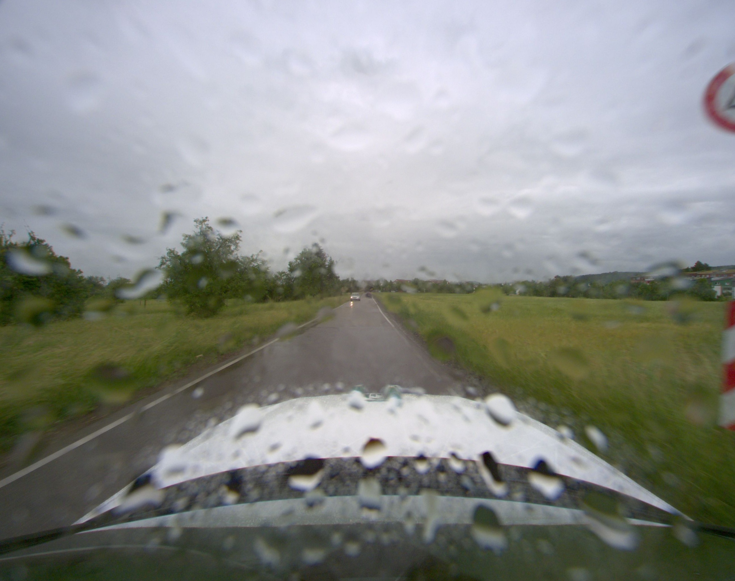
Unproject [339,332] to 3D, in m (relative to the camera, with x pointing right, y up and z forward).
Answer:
(-1.31, -1.70, 10.92)

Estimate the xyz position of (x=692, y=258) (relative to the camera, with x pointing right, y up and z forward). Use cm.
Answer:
(262, 24, 225)

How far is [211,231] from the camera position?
14.6 meters

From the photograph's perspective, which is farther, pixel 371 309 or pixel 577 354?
pixel 371 309

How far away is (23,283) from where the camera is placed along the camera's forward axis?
44.4 ft

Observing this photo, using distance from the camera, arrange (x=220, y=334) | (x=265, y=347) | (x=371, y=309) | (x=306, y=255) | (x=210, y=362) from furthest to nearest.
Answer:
(x=306, y=255), (x=371, y=309), (x=265, y=347), (x=220, y=334), (x=210, y=362)

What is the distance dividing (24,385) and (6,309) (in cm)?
1580

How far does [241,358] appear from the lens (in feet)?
22.2

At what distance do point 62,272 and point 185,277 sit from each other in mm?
7285

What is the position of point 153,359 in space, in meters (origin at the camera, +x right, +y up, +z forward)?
(-4.10, -1.30, 5.16)

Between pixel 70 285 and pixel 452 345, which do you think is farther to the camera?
pixel 70 285

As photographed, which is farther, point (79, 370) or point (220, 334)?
point (220, 334)

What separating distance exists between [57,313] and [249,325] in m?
13.4

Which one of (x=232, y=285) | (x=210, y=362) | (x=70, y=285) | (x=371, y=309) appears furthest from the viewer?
(x=371, y=309)

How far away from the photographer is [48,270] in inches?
561

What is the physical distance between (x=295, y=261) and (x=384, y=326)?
37.7 meters

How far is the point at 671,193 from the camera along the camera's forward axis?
2.34 meters

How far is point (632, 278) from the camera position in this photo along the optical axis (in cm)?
246

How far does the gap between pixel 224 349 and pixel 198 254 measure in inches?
374

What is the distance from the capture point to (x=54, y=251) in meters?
14.7

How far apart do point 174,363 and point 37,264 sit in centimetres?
1587

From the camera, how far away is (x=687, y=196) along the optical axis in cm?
231

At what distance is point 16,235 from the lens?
14.4 m
